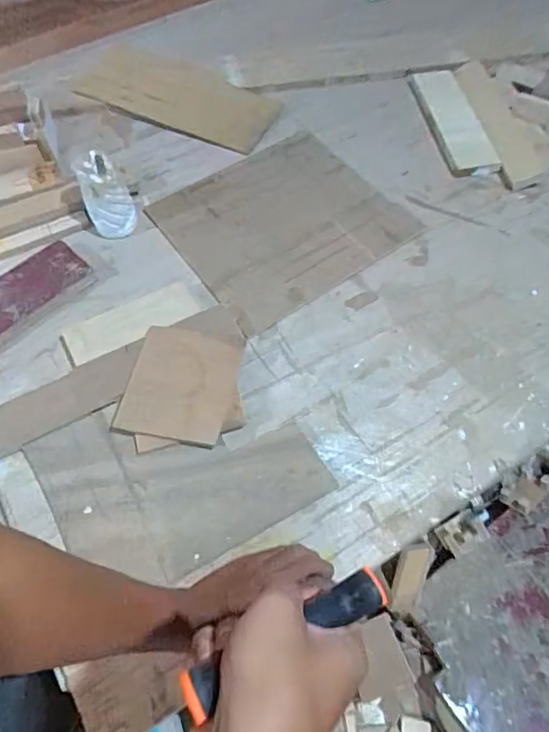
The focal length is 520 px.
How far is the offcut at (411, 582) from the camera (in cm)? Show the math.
Endpoints: (422, 543), (397, 612)
Actual size ≈ 14.3 cm
Size in the image = √((422 - 397)² + (612 - 543)²) = 73 px
Depth = focal length × actual size / size in the image = 520 × 14.3 / 73 = 101.9 cm
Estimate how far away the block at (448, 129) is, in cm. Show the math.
Endpoints: (424, 71), (478, 172)
Actual size ≈ 19.2 cm
Size in the image = √((478 - 424)² + (172 - 71)²) = 115 px
Depth = focal length × actual size / size in the image = 520 × 19.2 / 115 = 86.8 cm
